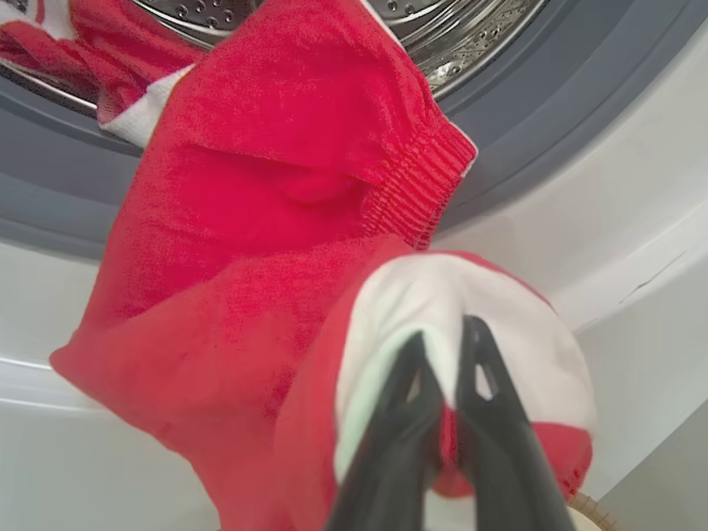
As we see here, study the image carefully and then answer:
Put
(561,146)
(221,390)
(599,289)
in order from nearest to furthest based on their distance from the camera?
1. (221,390)
2. (561,146)
3. (599,289)

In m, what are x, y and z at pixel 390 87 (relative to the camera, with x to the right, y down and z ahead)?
(0.011, -0.053, 0.154)

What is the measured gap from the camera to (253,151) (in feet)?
0.53

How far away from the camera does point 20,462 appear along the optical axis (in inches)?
11.43

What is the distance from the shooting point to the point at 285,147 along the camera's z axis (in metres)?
0.16

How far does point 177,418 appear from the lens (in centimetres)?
14.3

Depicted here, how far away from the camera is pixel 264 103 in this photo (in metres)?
0.16

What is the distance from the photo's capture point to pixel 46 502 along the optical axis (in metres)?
0.33

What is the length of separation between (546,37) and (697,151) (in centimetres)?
7.5

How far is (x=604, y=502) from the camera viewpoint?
46.7cm

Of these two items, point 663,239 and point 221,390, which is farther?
point 663,239

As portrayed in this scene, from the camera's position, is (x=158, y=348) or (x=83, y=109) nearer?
(x=158, y=348)

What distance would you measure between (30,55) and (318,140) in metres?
0.15

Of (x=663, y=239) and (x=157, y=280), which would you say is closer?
(x=157, y=280)

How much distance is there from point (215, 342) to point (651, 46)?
15.3cm

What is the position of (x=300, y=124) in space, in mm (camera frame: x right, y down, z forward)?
(-16, -42, 160)

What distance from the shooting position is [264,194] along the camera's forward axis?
0.544 feet

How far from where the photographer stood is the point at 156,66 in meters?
0.23

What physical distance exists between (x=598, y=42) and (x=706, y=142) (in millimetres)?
63

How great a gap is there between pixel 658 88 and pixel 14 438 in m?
0.32

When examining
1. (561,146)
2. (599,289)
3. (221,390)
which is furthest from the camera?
(599,289)

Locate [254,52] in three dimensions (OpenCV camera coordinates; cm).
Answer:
(-2.9, -6.2, 15.7)

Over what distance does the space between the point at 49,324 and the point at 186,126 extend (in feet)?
0.41
